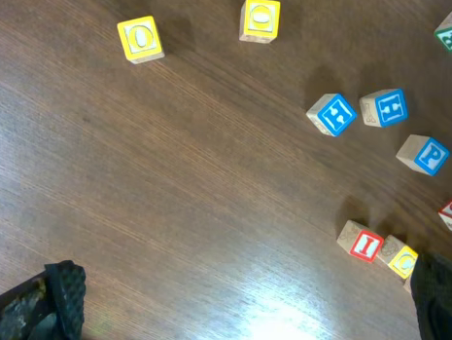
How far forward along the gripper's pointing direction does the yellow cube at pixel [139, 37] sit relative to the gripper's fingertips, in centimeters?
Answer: 21.2
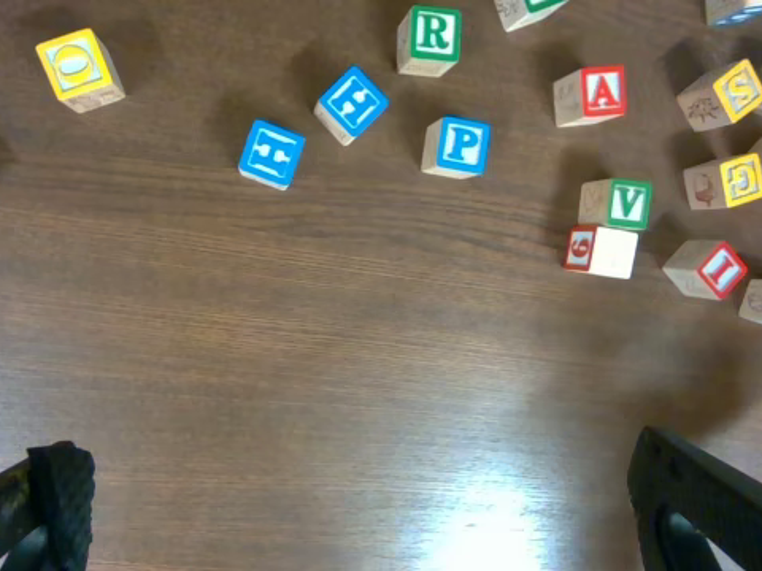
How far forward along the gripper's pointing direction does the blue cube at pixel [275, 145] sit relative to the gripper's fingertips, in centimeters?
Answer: 22.5
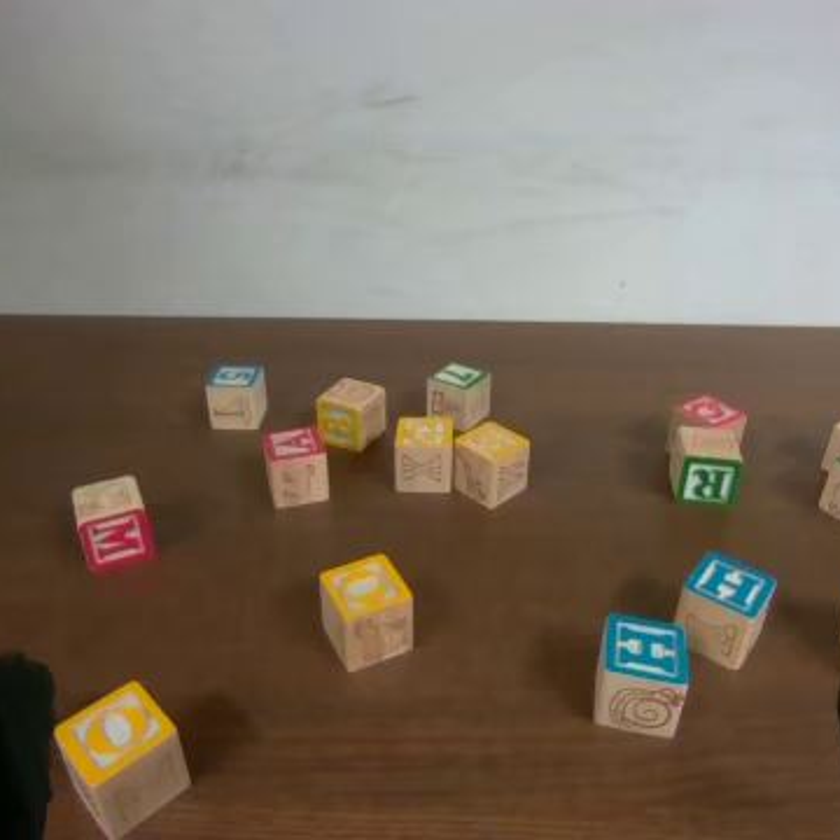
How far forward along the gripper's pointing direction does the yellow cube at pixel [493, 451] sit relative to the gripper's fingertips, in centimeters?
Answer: 28.0
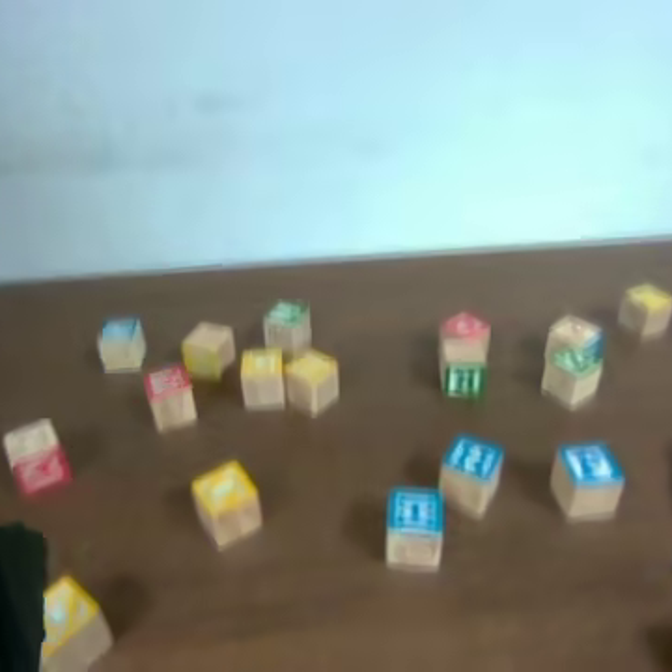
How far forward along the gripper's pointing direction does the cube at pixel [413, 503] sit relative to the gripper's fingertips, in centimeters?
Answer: 19.7
